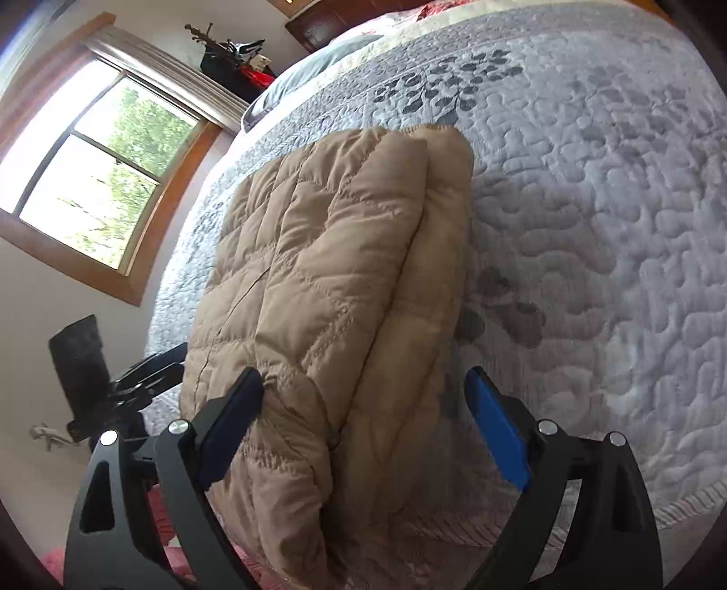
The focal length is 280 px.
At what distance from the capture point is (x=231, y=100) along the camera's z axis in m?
1.556

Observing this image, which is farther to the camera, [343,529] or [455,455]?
[455,455]

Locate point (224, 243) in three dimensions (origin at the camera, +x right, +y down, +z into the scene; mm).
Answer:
(-130, -51, 229)

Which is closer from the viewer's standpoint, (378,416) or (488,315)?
(378,416)

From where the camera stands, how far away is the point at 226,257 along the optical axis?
0.212m

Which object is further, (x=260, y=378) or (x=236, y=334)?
(x=236, y=334)

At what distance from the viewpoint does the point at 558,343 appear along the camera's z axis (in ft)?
0.394

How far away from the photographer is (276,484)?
0.090m

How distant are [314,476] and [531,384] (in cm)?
11.4

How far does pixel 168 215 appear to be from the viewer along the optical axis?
135.6cm

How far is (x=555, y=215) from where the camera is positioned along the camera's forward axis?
0.450 feet

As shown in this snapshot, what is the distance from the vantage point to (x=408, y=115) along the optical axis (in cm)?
26.2

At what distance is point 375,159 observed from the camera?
125 mm

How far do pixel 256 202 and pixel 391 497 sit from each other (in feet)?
0.736

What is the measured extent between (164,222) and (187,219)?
0.828 metres

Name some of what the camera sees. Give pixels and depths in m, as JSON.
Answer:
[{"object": "quilted grey-lilac bedspread", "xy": [591, 204], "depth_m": 0.122}]

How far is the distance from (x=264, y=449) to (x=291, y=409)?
0.023 m

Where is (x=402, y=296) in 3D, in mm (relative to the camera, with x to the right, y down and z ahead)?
(16, -1, 120)
